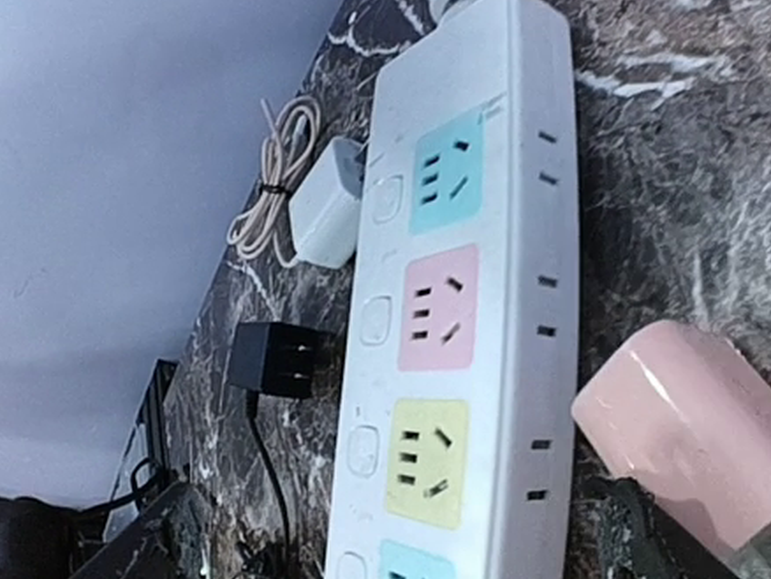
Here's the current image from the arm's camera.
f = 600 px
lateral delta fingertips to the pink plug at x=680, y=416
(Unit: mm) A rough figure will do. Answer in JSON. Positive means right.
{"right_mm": 53}

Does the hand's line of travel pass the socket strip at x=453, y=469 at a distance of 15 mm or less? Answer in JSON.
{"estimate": false}

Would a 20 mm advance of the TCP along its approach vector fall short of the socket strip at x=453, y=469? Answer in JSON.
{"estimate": true}

